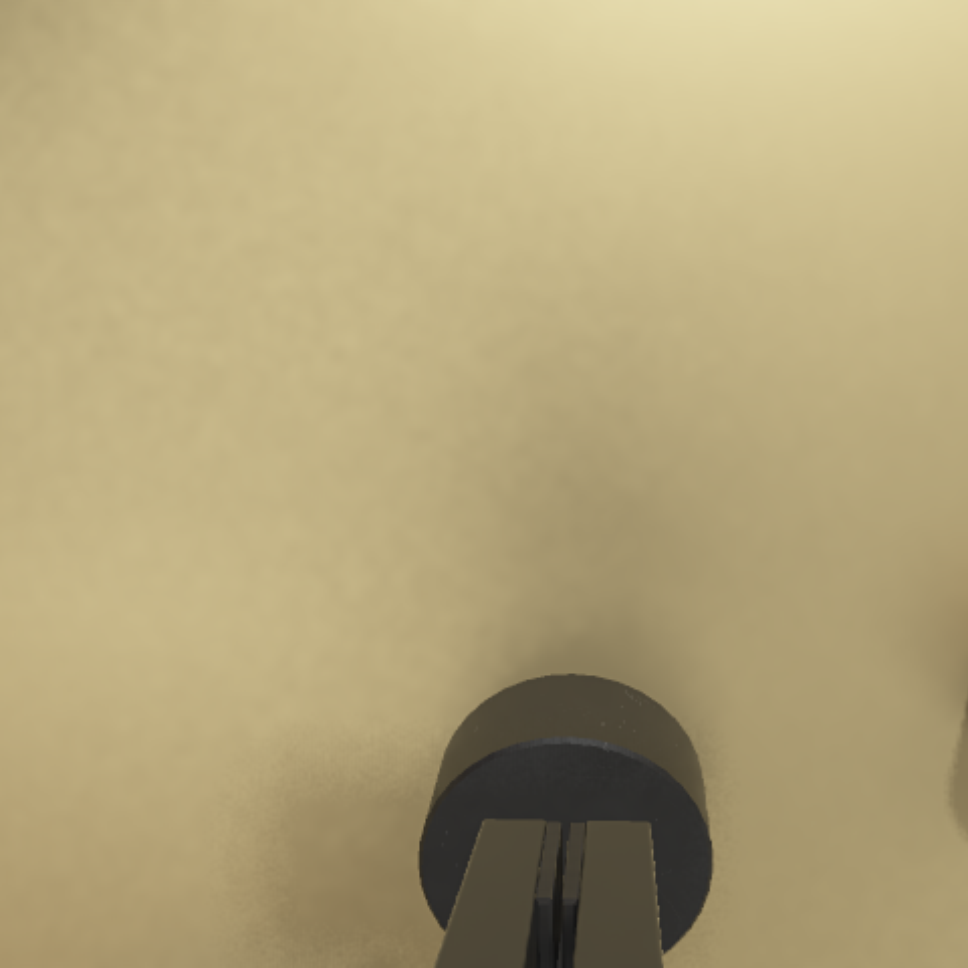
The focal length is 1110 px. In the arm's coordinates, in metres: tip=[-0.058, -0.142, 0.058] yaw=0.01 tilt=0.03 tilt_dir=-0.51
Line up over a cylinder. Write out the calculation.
Cylinder: at (567, 777)
Spot straight below the gripper: (573, 768)
Gap right in the picture ≈ -0.001 m
Gap up in the picture ≈ -0.002 m
Picture right, in the arm's axes = (cos(yaw), sin(yaw)) = (cos(0.01), sin(0.01)) = (1.000, 0.010)
Picture up, in the arm's axes = (-sin(yaw), cos(yaw)) = (-0.010, 1.000)
Move = gap right × picture right + gap up × picture up = -0.001 × (1.000, 0.010) + (-0.002) × (-0.010, 1.000) = (-0.001, -0.002) m
Target = tip + move = (-0.058, -0.142) + (-0.001, -0.002) = (-0.059, -0.144) m
Distance to move = √((-0.001)² + (-0.002)²) = 0.002 m
Lined up before the move (within 0.02 m)? 0.002 < 0.02, so yes
